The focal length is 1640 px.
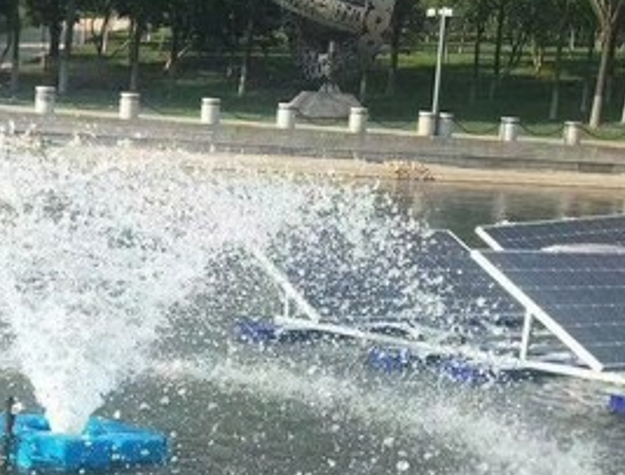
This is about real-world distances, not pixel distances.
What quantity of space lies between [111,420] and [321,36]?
4171cm

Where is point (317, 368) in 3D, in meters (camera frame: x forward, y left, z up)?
(19.43, -0.06, -1.55)

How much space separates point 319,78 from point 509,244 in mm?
34794

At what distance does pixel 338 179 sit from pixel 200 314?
2216cm

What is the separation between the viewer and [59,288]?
59.6 ft

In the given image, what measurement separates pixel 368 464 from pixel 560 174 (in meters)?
33.8

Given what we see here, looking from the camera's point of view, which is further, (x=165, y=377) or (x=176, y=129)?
(x=176, y=129)

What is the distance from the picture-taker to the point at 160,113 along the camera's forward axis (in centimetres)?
5435

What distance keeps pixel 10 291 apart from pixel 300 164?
2820 centimetres

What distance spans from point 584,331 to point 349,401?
113 inches

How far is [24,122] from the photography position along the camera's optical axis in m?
46.3

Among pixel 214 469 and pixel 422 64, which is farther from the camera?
pixel 422 64

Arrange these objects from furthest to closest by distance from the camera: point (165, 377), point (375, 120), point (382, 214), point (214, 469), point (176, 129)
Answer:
point (375, 120) → point (176, 129) → point (382, 214) → point (165, 377) → point (214, 469)

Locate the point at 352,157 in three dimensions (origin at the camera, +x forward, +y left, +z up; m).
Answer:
(47.29, -1.14, 2.28)

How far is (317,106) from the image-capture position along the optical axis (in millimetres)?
53759

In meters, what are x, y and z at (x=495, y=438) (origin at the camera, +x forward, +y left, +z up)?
(16.55, -1.84, -2.03)

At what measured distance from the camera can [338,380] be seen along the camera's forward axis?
1887 cm

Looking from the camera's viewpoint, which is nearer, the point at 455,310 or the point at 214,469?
the point at 214,469

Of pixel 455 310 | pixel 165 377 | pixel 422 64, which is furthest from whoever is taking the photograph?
pixel 422 64

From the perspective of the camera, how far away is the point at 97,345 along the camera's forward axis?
16983 mm

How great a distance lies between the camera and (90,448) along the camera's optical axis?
558 inches

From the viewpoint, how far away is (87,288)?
1819cm

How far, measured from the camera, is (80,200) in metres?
24.2
